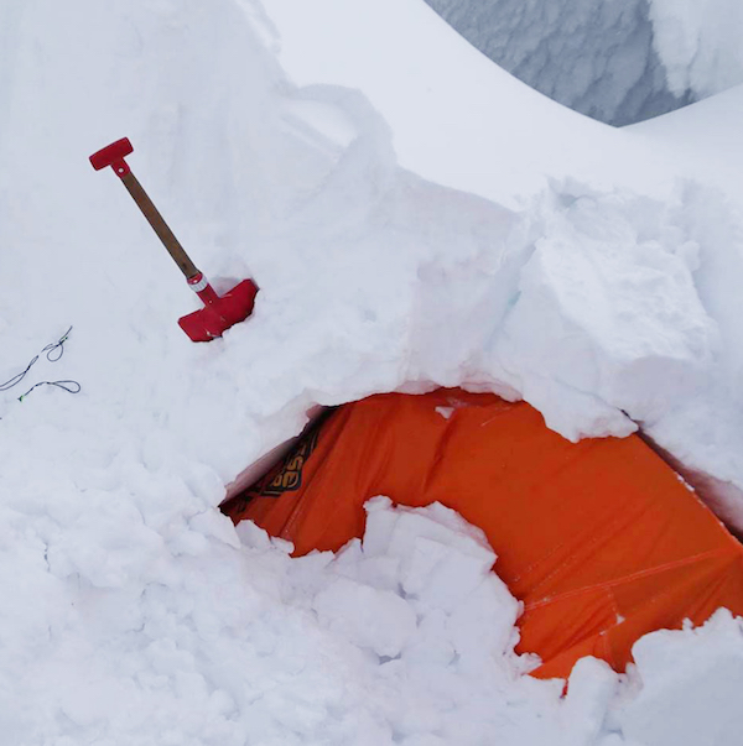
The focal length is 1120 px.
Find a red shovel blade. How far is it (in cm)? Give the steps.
Location: (221, 313)
Endpoints: (186, 333), (256, 290)
Size in the image = √((256 − 186)² + (333 − 290)²) = 82 px
Real size ≈ 23.5 cm
Distance from the camera = focal length × real size ÷ size in the image = 1120 × 23.5 ÷ 82 = 321.0 cm
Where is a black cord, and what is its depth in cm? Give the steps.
Location: (58, 384)
Endpoints: (19, 396), (79, 385)
Size in the image = √((79 − 19)² + (396 − 385)²) = 61 px
Real size ≈ 18.7 cm
Distance from the camera = focal length × real size ÷ size in the image = 1120 × 18.7 ÷ 61 = 343.3 cm
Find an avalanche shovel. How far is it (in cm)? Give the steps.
Location: (195, 278)
Endpoints: (105, 147), (229, 325)
Size in the image = √((229 − 105)² + (325 − 147)²) = 217 px
Real size ≈ 61.0 cm
Distance from the camera = focal length × real size ÷ size in the image = 1120 × 61.0 ÷ 217 = 314.8 cm
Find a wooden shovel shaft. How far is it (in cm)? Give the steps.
Location: (159, 225)
Endpoints: (125, 173), (192, 276)
Size in the image = √((192 − 125)² + (276 − 173)²) = 123 px
Real size ≈ 33.1 cm
Distance from the camera = focal length × real size ÷ size in the image = 1120 × 33.1 ÷ 123 = 301.4 cm
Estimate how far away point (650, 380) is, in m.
2.973
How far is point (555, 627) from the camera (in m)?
3.190
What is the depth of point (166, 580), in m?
3.018
